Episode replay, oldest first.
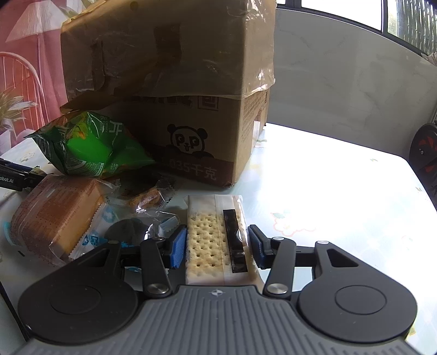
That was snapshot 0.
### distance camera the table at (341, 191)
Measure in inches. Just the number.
8.6

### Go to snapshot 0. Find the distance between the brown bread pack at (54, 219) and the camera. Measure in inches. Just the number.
4.8

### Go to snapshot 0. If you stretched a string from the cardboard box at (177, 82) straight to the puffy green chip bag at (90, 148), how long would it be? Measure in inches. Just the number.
4.0

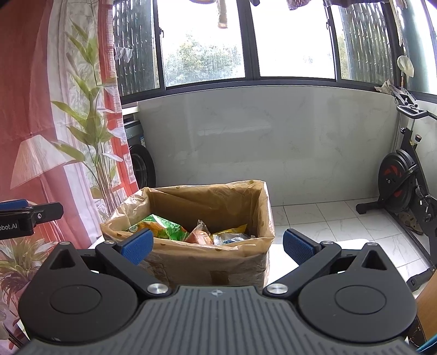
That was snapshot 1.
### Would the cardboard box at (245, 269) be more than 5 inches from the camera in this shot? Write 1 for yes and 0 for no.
1

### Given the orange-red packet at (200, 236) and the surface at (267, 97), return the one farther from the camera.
surface at (267, 97)

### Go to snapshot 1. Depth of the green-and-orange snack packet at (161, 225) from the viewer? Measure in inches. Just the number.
15.3

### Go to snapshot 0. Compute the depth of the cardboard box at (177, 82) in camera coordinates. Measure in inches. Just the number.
6.5

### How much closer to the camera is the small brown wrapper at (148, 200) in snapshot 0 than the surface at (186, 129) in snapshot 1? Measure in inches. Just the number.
52.2

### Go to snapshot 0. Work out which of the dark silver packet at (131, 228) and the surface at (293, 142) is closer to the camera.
dark silver packet at (131, 228)

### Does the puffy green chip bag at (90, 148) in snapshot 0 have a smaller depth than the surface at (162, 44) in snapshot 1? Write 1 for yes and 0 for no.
1

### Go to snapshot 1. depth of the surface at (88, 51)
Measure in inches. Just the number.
22.4

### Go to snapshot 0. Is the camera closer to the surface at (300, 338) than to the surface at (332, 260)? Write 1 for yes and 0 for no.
1

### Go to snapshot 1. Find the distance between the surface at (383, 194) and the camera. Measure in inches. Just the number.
50.4

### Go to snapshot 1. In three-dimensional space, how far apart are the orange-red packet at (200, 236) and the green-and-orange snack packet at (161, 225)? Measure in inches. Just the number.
3.3

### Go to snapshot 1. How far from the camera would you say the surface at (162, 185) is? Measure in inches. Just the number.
67.5

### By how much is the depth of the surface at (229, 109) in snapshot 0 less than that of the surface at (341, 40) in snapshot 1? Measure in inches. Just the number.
39.9

